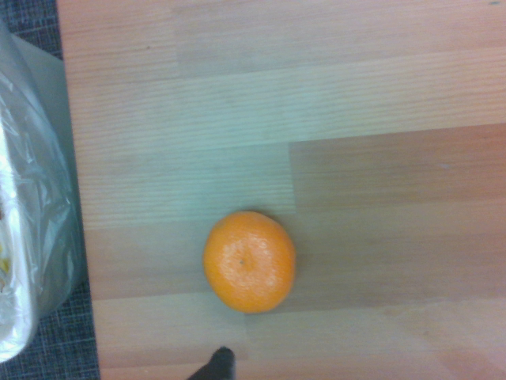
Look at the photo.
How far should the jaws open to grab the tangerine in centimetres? It's about 5.1 centimetres across.
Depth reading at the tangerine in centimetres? 25.7 centimetres from the camera.
